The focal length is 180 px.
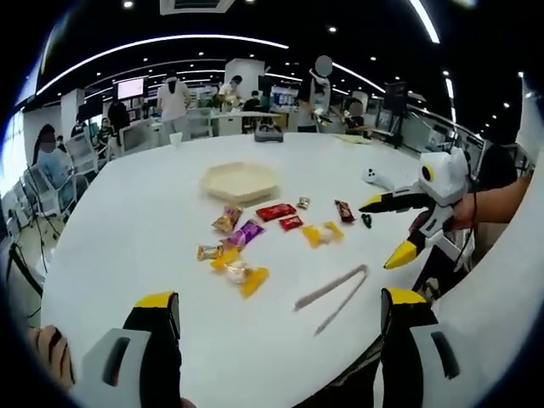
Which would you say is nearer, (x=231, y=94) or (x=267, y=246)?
(x=267, y=246)

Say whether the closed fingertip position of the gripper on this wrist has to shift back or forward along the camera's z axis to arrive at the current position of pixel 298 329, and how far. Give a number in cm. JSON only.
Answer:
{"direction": "forward", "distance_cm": 6.2}

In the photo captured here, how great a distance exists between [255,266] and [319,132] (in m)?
1.63

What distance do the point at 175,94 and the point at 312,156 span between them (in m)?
2.07

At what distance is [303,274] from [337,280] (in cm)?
5.5

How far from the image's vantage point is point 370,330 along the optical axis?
179 millimetres

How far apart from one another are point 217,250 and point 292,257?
125 mm

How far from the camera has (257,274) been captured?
24.1 cm

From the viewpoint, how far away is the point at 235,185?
18.75 inches

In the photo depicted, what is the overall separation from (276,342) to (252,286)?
85 millimetres

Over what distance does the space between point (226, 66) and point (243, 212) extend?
19.542ft

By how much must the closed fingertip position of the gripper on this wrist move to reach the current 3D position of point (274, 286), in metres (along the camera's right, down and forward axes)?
(0.000, 0.059, 0.117)

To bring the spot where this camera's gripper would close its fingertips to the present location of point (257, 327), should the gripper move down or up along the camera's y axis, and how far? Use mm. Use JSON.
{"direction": "down", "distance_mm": 95}

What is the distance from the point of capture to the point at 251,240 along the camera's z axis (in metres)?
0.32

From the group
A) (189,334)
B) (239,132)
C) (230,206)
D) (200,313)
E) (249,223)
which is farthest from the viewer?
(239,132)

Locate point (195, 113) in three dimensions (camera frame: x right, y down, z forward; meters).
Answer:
(-1.315, -1.542, 2.386)

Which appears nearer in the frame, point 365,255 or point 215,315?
point 215,315

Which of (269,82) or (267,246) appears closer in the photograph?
(267,246)

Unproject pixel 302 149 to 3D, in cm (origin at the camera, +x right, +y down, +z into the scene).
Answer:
(13.3, -31.3, 89.6)

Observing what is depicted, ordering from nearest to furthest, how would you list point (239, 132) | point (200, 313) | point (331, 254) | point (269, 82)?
point (200, 313) < point (331, 254) < point (239, 132) < point (269, 82)

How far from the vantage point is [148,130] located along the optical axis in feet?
6.05

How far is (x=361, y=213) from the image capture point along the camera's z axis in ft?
1.38

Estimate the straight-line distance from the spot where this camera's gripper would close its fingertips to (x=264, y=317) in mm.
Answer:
114

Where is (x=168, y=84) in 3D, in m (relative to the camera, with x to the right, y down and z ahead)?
(-1.358, -1.568, 1.545)

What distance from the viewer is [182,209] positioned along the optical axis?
0.37m

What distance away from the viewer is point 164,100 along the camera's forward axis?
164.7 centimetres

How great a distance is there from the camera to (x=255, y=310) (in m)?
0.21
